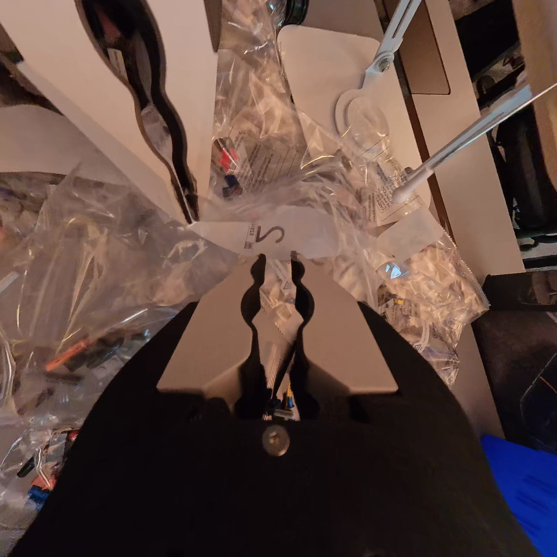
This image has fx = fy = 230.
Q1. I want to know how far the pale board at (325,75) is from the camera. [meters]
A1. It's about 0.257 m away.

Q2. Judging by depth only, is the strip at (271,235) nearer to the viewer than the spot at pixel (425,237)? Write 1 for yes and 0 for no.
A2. 1

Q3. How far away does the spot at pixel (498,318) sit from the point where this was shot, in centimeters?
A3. 29.5 cm from the camera.

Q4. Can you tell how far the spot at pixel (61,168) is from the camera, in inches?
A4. 5.5 in.

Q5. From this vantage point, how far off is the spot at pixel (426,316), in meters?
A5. Roughly 0.255 m from the viewpoint.

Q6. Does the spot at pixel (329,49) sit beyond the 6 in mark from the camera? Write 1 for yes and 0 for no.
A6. 1

